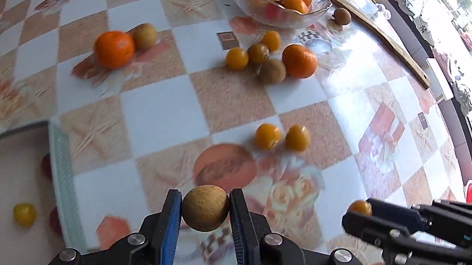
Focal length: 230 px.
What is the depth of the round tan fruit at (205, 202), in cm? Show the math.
Physical size ≈ 2.5 cm
Opposite edges: (205, 184), (205, 232)
Size in pixels = 232 - 184 = 48 px
Distance = focal length × physical size / size in pixels = 230 × 2.5 / 48 = 12.0 cm
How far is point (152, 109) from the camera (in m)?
0.20
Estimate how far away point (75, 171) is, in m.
0.17
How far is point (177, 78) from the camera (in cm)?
21.0
